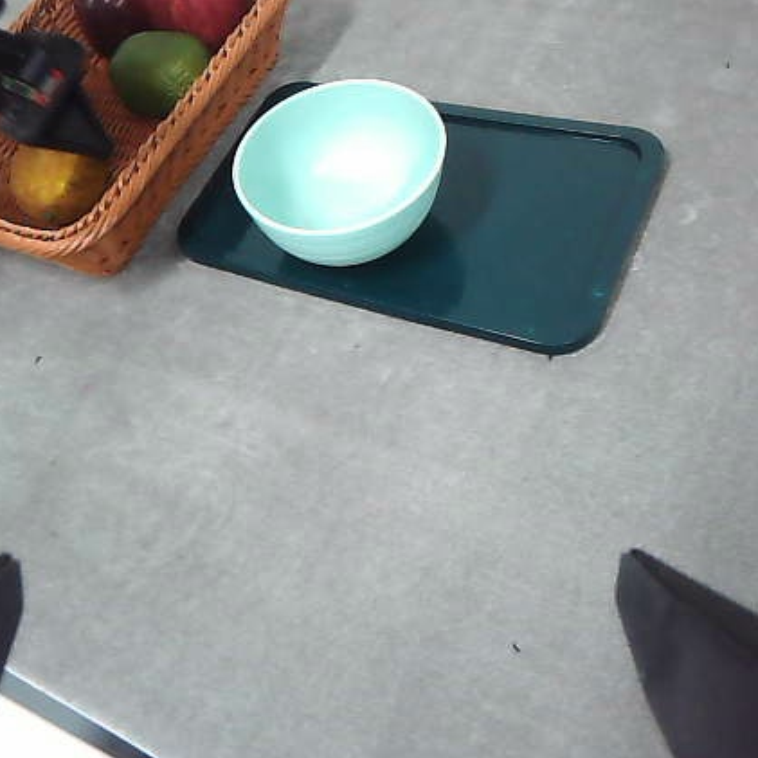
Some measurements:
Prompt: In this picture, the bowl at pixel (337, 168) is left of the gripper or right?
Response: Right, I think.

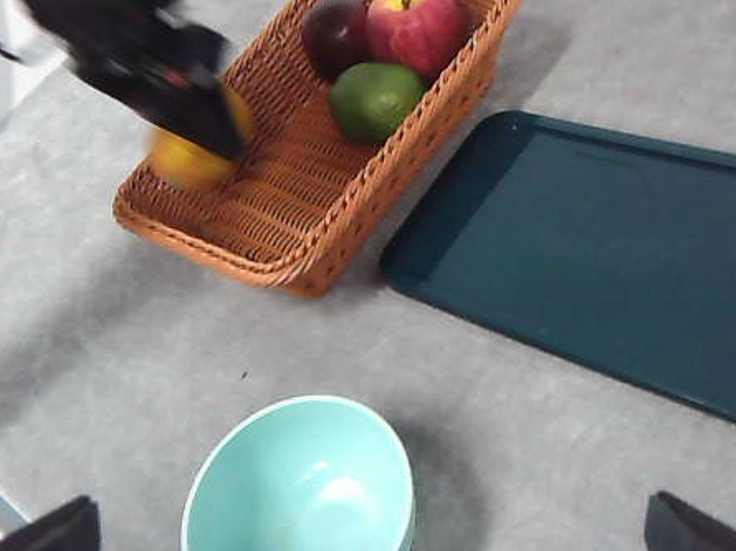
Prompt: In this picture, the bowl at pixel (298, 515) is left of the gripper or right?
Response: Left, I think.

